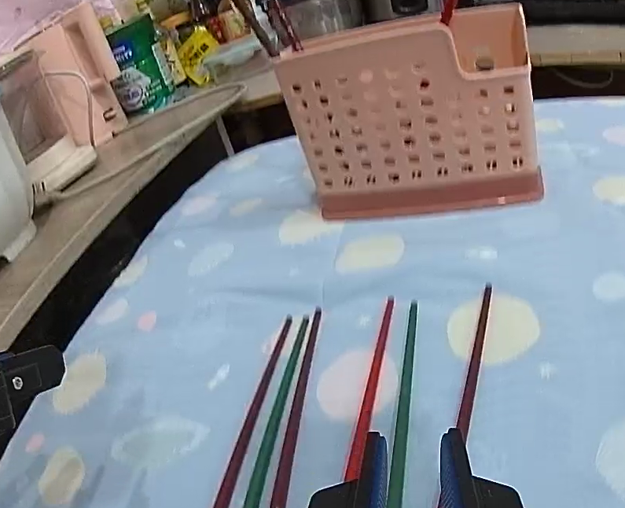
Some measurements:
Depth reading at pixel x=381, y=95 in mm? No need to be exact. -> 335mm.
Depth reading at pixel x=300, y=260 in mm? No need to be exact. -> 380mm.
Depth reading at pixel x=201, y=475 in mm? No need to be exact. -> 245mm.
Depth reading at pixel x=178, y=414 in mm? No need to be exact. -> 290mm.
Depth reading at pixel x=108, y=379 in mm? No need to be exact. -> 348mm.
